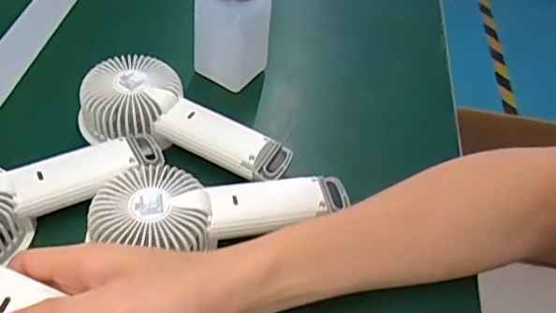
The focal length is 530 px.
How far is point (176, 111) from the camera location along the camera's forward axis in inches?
16.36

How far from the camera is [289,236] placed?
1.049 ft

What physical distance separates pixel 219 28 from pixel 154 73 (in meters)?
0.066

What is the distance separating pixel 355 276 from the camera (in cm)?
33.2

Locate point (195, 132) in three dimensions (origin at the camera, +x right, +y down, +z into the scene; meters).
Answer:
(-0.064, -0.018, 0.406)

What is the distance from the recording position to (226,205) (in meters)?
0.359

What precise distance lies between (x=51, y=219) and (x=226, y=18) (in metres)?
0.206

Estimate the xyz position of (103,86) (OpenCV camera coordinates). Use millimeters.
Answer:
(-138, -55, 419)

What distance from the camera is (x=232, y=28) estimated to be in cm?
44.2

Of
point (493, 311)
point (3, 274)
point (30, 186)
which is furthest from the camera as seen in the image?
point (493, 311)

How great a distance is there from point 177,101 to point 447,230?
226 millimetres

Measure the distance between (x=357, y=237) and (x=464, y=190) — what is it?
0.081 meters

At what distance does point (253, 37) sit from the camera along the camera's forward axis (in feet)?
1.492

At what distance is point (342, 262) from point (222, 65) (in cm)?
22.7

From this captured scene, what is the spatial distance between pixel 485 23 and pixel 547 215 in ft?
7.000

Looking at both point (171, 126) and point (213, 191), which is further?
point (171, 126)

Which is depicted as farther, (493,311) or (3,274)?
(493,311)

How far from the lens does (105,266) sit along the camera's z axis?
0.283m

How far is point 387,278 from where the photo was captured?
0.345m

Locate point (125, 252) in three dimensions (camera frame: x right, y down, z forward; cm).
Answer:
(-8.5, 5.4, 29.6)

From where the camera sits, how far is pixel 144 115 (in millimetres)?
413

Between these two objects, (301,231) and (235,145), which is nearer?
(301,231)

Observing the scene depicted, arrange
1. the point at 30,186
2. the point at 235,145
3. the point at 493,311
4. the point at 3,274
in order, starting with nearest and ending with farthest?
the point at 3,274 → the point at 30,186 → the point at 235,145 → the point at 493,311
